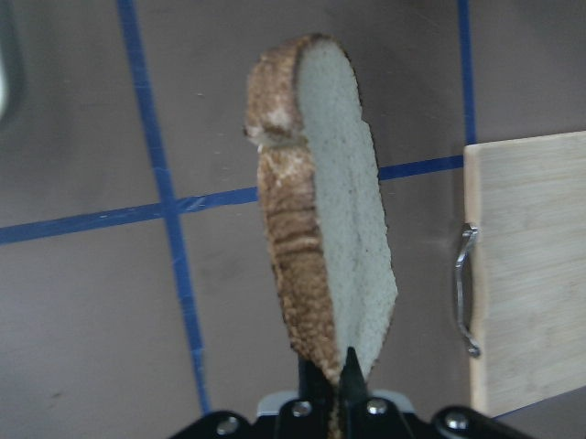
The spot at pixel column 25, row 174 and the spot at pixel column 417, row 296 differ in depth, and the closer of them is the spot at pixel column 25, row 174.
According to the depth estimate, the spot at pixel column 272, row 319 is 31cm from the camera.
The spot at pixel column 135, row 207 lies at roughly 27cm from the camera.
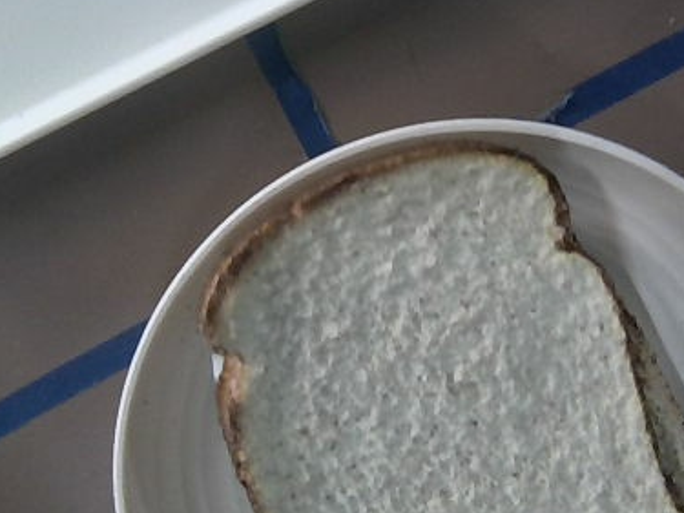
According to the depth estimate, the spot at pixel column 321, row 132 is 25cm from the camera.
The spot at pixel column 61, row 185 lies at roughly 25cm from the camera.
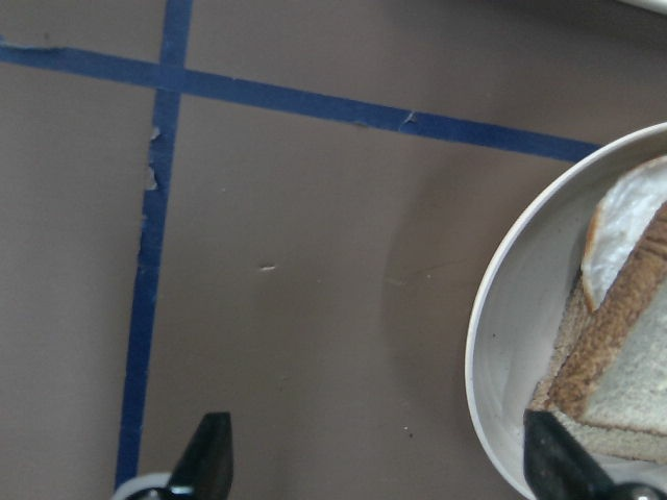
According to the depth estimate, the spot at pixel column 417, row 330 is 23cm from the camera.
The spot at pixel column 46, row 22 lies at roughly 19cm from the camera.
